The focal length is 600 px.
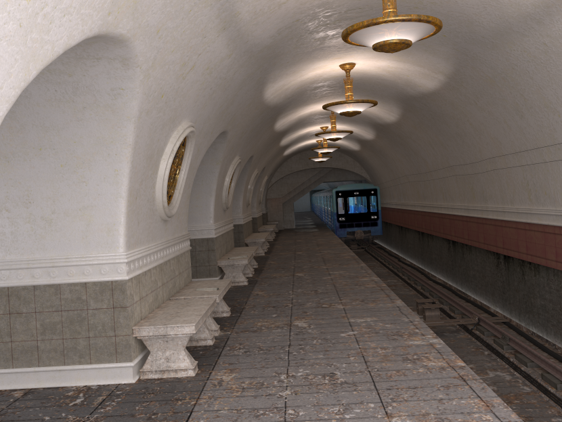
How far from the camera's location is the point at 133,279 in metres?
5.92

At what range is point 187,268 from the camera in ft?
28.7

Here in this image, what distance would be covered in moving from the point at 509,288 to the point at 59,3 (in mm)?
10657

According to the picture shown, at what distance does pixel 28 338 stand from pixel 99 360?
2.36 ft

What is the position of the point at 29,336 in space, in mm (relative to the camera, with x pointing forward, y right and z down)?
(5726, -2392, 1197)

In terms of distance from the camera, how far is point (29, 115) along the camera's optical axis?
205 inches

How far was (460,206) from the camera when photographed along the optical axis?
14499 mm

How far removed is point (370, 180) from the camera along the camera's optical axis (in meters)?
30.1

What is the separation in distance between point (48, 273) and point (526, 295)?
852 centimetres

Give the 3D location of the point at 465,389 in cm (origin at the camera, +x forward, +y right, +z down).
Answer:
(494, 151, 145)

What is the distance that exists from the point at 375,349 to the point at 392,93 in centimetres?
800

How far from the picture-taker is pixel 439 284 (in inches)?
652

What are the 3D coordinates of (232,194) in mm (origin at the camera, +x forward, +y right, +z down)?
(13794, -1113, -391)

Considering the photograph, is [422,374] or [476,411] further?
[422,374]

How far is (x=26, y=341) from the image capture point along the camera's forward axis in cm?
573

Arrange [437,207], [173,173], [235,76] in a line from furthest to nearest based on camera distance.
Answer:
[437,207]
[235,76]
[173,173]

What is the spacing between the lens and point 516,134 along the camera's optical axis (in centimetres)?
980

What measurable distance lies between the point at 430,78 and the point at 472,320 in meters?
4.70

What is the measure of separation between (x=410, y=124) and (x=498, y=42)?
7.46 m

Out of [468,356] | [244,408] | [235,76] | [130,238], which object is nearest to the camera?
[244,408]

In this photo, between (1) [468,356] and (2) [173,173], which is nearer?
(2) [173,173]

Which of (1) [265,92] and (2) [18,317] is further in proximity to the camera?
(1) [265,92]

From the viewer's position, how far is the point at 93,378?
18.8ft
